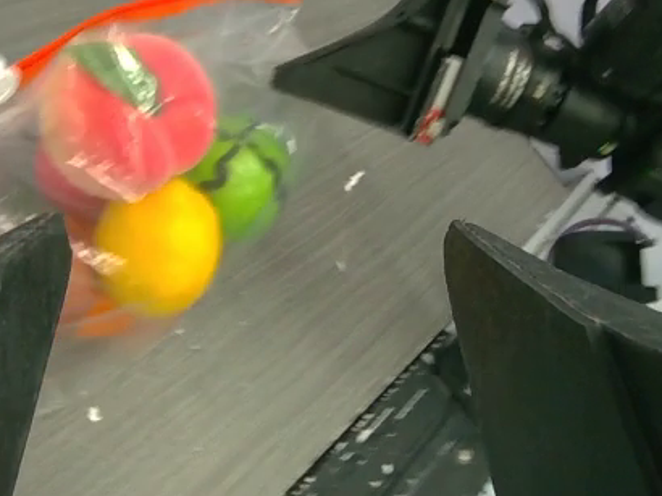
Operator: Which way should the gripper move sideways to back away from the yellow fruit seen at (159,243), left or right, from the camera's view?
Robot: right
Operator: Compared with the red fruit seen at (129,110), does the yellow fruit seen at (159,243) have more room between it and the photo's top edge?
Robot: yes
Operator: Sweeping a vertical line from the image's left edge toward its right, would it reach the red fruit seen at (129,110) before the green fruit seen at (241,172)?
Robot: yes
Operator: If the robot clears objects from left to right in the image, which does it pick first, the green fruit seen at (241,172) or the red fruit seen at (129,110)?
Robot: the red fruit
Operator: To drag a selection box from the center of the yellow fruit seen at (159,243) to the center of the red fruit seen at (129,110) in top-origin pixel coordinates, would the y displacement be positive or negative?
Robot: negative
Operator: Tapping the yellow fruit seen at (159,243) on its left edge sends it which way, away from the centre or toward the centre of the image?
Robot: toward the centre
